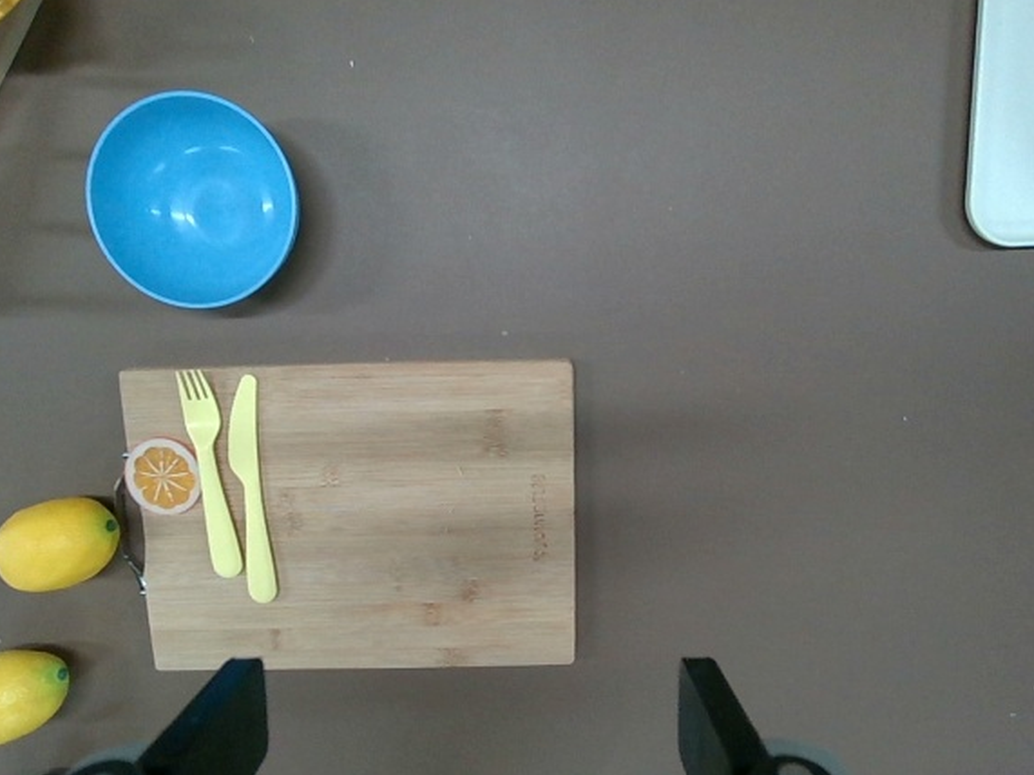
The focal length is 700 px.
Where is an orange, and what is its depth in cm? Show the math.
Pixel: (160, 464)
Opposite edges: (162, 439), (162, 513)
Apparent span = 513 - 439 = 74 px
Physical span: about 5.6 cm
Depth = focal length * physical span / apparent span = 700 * 5.6 / 74 = 53.0 cm
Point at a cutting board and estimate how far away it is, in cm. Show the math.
Pixel: (417, 480)
Opposite edges: (143, 518), (572, 512)
Apparent span = sqrt((572 - 143)^2 + (518 - 512)^2) = 429 px
Physical span: about 32.2 cm
Depth = focal length * physical span / apparent span = 700 * 32.2 / 429 = 52.5 cm
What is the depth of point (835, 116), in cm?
49.0
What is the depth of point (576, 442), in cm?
52.9
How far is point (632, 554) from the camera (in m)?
0.54
